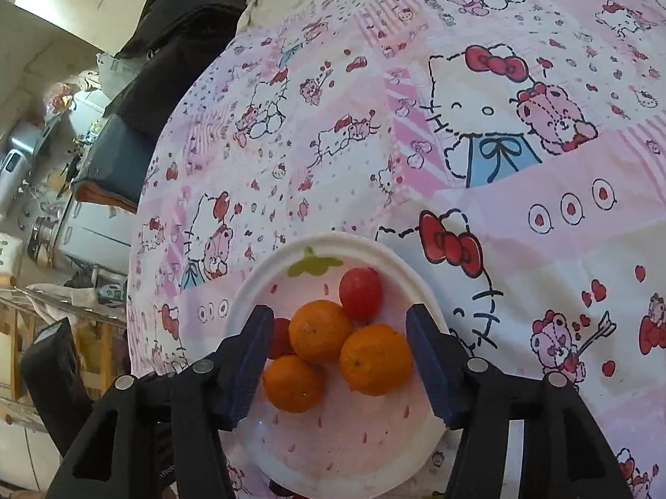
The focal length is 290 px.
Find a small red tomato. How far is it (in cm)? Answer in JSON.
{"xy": [359, 290], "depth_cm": 17.7}
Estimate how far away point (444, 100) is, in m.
0.191
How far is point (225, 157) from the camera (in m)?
0.358
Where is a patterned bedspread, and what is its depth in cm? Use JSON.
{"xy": [504, 106], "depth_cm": 15.8}
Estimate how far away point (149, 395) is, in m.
0.064
